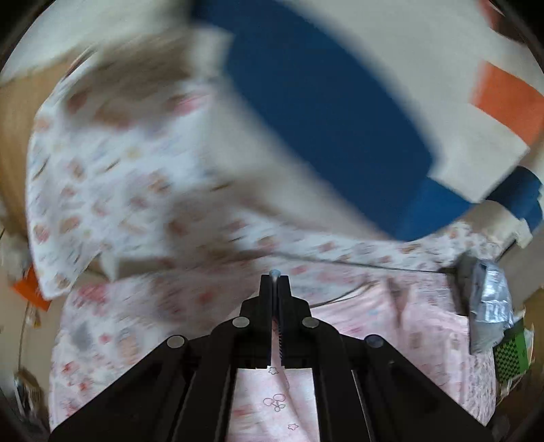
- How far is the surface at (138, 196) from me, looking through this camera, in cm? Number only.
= 21.0
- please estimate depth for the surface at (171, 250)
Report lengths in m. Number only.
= 0.286
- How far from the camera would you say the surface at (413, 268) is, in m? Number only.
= 0.359
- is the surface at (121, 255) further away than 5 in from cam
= Yes.
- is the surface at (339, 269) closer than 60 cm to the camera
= Yes.
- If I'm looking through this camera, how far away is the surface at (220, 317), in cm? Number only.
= 19.3
